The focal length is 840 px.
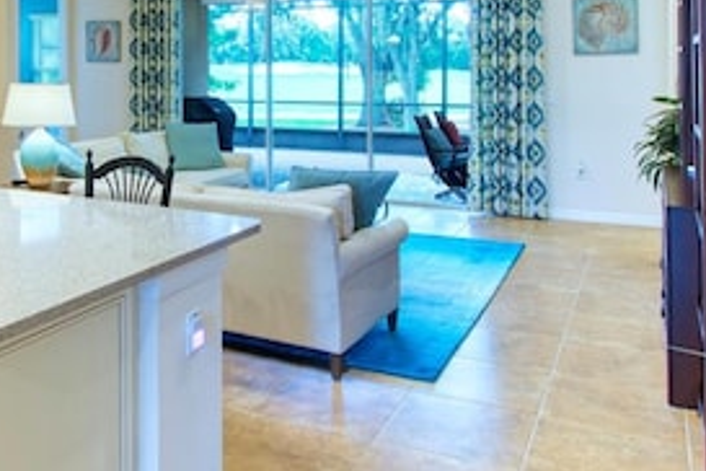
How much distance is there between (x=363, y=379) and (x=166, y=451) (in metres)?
1.91

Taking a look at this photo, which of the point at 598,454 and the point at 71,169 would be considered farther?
the point at 71,169

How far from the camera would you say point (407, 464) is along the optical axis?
10.7 ft

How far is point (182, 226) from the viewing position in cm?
259

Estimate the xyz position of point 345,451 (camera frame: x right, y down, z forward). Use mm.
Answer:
(-49, 809, 3317)

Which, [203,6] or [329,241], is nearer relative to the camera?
[329,241]

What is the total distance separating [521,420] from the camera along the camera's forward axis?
3714mm

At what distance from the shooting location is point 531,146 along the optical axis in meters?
8.16

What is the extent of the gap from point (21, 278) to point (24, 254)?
0.28 metres

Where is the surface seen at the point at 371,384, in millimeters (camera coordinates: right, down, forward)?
(60, 678, 4043)

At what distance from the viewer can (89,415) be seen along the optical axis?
2007 millimetres

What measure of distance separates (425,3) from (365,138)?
61.3 inches

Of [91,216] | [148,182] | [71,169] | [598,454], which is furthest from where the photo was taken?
[71,169]

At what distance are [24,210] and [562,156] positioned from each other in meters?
6.20

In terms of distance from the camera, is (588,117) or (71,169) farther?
(588,117)

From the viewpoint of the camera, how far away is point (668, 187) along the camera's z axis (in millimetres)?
4731

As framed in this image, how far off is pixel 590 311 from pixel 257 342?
2.08m

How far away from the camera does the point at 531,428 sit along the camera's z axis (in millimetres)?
3642

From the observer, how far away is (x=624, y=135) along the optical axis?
799cm

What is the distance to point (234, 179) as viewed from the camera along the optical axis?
24.3 feet

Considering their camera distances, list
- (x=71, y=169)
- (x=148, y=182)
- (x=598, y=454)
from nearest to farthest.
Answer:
1. (x=598, y=454)
2. (x=148, y=182)
3. (x=71, y=169)

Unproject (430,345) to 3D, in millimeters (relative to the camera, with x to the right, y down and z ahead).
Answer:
(376, 562, 4611)

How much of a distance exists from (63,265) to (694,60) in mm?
2656
